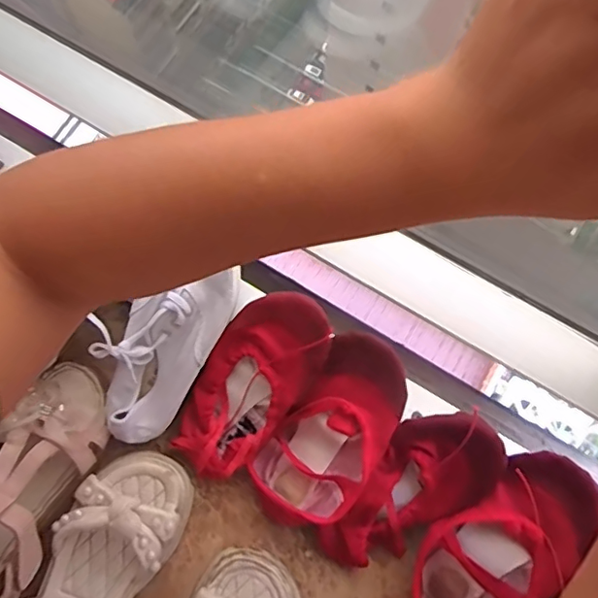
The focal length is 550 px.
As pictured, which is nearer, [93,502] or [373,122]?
[373,122]

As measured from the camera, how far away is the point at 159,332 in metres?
0.44

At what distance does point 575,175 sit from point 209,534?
40.2cm

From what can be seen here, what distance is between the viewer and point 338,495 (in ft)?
1.44

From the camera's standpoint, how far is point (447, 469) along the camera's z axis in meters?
0.41

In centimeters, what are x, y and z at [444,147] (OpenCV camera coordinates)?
(4.8, -5.1, 18.4)

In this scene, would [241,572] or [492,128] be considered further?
[241,572]

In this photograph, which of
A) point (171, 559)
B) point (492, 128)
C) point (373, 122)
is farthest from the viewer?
point (171, 559)

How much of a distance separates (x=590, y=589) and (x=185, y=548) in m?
0.31

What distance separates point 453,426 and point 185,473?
8.86 inches

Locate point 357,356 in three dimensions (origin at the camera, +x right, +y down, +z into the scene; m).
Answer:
(0.044, 0.044, 0.416)

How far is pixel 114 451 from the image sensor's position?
0.46 metres

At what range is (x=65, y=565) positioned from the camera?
0.43 meters

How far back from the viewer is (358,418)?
423mm

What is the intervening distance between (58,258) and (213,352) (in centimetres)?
22.1

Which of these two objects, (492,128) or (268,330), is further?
(268,330)

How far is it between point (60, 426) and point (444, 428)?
0.946ft

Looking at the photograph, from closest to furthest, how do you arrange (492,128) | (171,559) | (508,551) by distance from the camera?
(492,128) < (508,551) < (171,559)

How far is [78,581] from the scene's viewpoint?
16.83 inches

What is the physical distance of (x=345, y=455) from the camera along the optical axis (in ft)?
1.44

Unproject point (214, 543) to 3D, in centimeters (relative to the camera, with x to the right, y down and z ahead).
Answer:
(-7.0, 20.0, 45.1)

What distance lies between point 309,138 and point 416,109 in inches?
1.62

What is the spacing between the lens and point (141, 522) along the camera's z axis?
1.341ft
